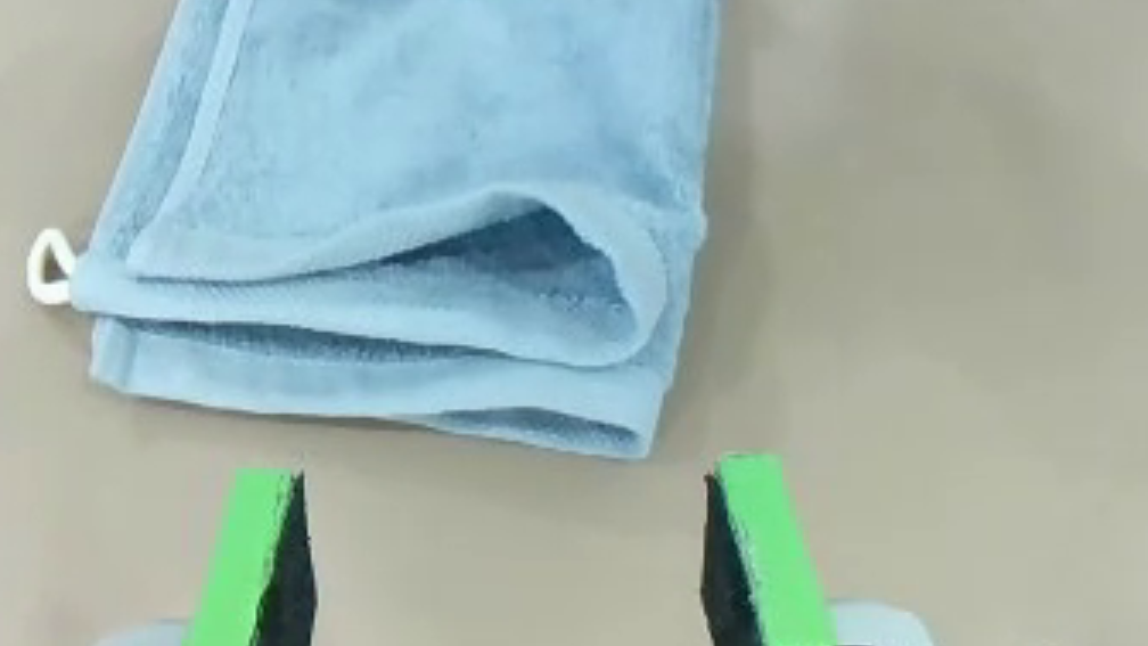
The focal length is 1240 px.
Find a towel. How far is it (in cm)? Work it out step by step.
Location: (408, 193)
Edges: (137, 127), (703, 198)
Size in pixels = sqrt((703 - 137)**2 + (198 - 127)**2) = 570 px
Physical size ~ 18.3 cm
Depth = focal length * physical size / size in pixels = 1240 * 18.3 / 570 = 39.8 cm
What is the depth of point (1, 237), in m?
0.38
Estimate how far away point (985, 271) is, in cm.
36.6
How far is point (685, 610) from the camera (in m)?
0.32
